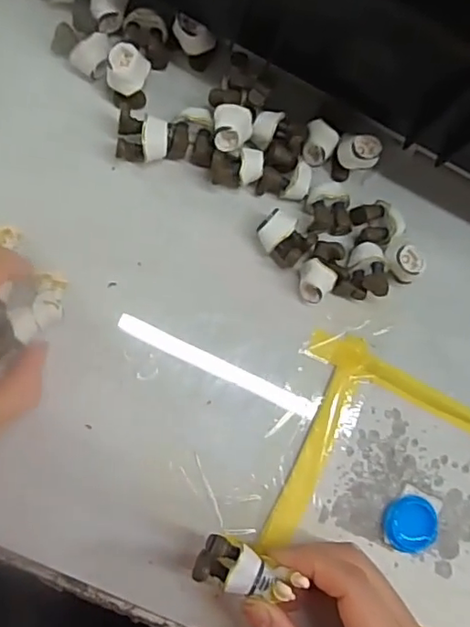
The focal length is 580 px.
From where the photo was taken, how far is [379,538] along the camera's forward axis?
303mm

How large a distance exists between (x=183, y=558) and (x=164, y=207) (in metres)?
0.185

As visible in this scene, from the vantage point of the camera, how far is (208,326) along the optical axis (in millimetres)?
311

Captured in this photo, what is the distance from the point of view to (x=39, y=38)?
0.313 meters

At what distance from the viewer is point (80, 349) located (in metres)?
0.291

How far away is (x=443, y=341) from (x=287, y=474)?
121 mm

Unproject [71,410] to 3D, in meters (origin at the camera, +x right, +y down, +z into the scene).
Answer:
(-0.082, 0.049, 0.287)

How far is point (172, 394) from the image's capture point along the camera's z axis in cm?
29.9

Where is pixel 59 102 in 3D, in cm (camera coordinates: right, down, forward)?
(-9.1, -10.9, 31.0)

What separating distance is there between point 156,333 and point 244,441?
2.90 inches

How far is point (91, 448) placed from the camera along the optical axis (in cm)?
28.8

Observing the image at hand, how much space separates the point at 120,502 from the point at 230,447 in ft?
0.207

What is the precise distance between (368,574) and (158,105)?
26.0cm

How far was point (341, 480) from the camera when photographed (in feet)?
1.002

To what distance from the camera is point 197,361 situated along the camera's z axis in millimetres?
303

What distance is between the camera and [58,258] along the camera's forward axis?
298 mm

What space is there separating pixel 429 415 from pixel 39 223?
0.233 meters

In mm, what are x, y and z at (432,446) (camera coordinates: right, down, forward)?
(109, 74, 317)
